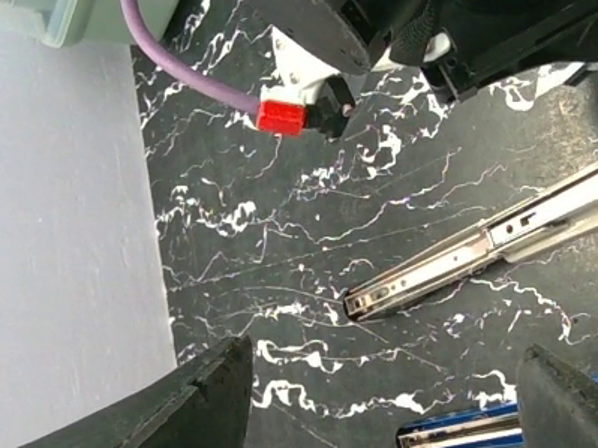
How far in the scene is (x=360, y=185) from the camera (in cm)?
50.4

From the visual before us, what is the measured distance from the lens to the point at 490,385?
0.410 m

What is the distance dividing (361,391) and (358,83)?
24.1 centimetres

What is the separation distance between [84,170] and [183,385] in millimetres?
681

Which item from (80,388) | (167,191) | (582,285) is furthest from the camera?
(167,191)

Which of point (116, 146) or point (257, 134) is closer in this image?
point (257, 134)

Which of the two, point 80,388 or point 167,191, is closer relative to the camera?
point 80,388

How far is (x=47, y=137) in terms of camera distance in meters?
0.736

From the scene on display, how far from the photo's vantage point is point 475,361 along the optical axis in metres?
0.419

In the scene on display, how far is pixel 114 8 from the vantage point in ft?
2.194

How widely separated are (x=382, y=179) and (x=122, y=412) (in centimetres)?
39.7

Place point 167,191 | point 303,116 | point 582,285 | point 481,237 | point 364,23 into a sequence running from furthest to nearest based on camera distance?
point 167,191 > point 481,237 > point 582,285 > point 303,116 > point 364,23

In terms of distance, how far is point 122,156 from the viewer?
78.2cm

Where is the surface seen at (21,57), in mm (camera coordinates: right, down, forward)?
(-287, -173, 741)

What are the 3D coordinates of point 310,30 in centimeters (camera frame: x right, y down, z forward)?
(0.4, -5.7, 19.8)

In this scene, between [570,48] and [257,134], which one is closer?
[570,48]

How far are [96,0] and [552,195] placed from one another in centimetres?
48.4

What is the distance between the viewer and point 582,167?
1.169 ft

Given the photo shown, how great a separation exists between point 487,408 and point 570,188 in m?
0.161

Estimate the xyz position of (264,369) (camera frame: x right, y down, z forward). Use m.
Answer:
(-0.031, 0.136, 0.609)

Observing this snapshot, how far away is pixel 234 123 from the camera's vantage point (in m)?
0.639

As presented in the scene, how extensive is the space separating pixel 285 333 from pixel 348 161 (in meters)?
0.173

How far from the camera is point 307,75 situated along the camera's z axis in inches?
11.12
